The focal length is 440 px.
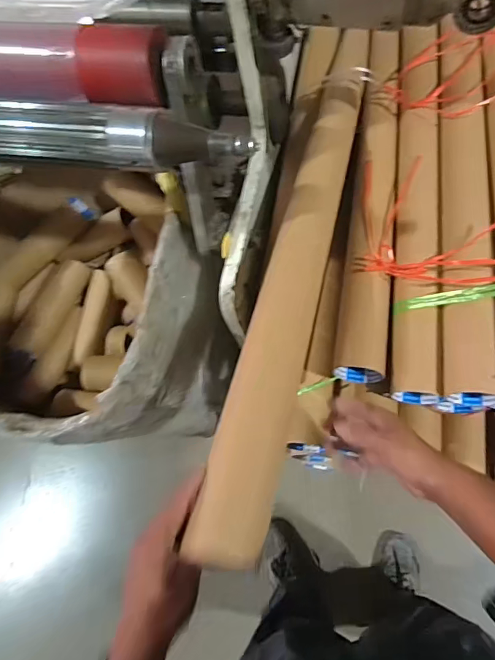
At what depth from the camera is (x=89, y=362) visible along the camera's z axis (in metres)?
1.113

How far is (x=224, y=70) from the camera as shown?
0.881 m

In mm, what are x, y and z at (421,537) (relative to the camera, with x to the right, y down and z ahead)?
(501, 588, 1235)

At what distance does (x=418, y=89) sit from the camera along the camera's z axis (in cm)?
82.0

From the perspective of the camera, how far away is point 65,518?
1.565 meters

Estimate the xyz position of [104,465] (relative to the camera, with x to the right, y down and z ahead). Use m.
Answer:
(-0.471, 0.452, 1.596)

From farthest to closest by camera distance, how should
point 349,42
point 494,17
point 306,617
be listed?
point 349,42 > point 306,617 > point 494,17

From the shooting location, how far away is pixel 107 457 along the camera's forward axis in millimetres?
1591

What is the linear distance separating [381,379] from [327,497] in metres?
0.778

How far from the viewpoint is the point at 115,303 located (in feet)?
3.787

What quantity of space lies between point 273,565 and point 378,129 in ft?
3.706

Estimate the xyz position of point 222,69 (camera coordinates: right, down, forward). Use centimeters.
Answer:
(-4.7, -53.7, 87.9)

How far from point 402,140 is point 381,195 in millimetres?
152

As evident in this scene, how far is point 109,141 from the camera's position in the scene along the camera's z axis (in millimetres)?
506

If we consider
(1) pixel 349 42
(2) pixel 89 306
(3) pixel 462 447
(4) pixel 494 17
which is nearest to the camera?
(4) pixel 494 17

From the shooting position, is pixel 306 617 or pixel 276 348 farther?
pixel 306 617

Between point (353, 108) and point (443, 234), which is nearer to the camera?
point (443, 234)

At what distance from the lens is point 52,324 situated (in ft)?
3.932

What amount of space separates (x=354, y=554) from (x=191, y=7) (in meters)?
1.363

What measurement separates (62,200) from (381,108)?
772mm

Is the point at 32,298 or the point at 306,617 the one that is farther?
the point at 32,298

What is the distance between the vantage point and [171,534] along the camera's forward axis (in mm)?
436

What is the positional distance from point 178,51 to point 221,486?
51.8cm
